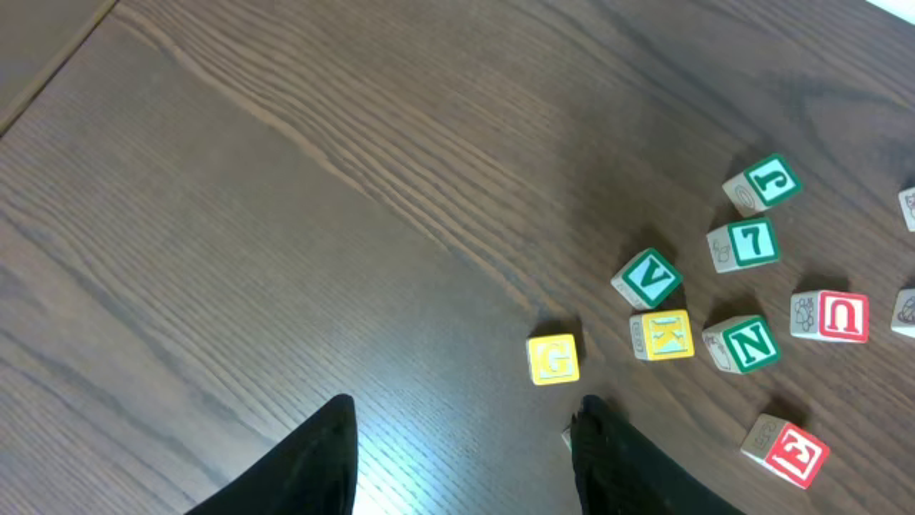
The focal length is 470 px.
Input: Determine whether the yellow cube near (551, 355) is narrower than 20 millimeters. Answer yes or no.
Output: no
Input: Looking at the yellow block near (665, 326), how wide is it?
Output: I'd estimate 28 millimeters.
